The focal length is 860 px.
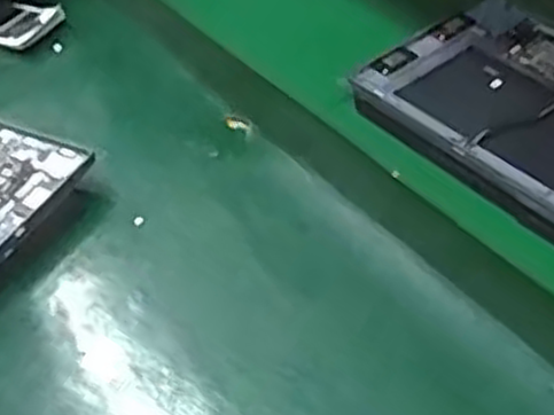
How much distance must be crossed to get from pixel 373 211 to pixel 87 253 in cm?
20.1

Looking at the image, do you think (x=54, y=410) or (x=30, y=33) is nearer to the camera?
(x=54, y=410)

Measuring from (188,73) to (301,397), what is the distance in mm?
350

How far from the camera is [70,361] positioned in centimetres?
55.1

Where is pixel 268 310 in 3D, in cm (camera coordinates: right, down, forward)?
(-0.4, 6.6, 55.2)

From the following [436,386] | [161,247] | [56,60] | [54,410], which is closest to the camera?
[436,386]

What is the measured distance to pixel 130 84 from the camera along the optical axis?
2.532 ft

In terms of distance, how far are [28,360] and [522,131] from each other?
1.214ft

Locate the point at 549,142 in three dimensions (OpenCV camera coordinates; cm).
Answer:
(19.5, -4.6, 59.8)

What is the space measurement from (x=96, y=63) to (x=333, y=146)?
0.881 feet

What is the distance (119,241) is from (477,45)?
0.326 meters

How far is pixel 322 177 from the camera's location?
637 mm

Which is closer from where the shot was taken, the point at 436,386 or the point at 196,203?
the point at 436,386

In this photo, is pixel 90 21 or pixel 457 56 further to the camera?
pixel 90 21

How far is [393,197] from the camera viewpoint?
1.992 ft

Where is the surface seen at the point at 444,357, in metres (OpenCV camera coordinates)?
(0.098, 0.087, 0.493)

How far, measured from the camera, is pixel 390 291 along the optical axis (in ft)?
1.768

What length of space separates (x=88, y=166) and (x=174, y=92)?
128 millimetres

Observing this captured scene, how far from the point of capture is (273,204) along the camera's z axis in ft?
2.048

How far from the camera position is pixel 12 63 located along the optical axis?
2.713ft

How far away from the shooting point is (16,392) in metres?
0.543

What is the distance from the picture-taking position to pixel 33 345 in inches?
22.07

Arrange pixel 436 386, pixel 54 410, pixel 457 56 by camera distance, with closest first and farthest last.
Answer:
pixel 436 386 → pixel 54 410 → pixel 457 56
